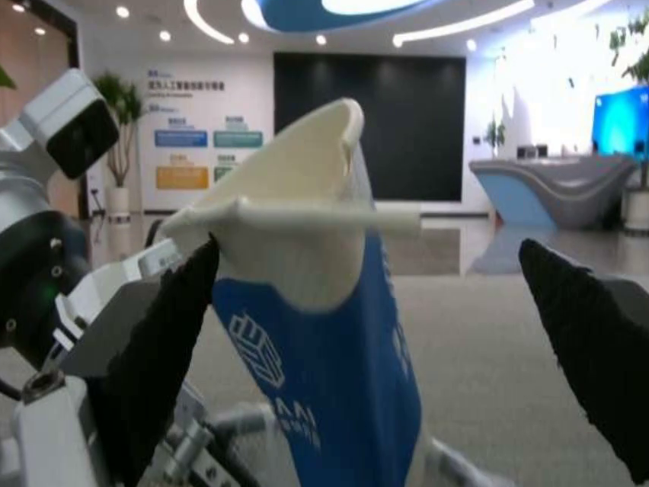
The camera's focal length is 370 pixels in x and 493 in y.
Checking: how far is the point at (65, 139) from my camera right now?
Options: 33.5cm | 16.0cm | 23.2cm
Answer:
23.2cm
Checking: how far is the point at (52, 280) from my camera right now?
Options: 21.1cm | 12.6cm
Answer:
21.1cm
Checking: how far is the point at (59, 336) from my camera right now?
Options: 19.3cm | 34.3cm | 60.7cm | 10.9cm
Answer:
19.3cm
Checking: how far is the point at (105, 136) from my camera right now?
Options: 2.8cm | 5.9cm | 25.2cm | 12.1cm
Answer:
25.2cm
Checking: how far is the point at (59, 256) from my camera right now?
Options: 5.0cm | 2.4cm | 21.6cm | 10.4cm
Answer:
21.6cm
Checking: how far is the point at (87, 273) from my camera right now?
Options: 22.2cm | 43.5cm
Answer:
22.2cm
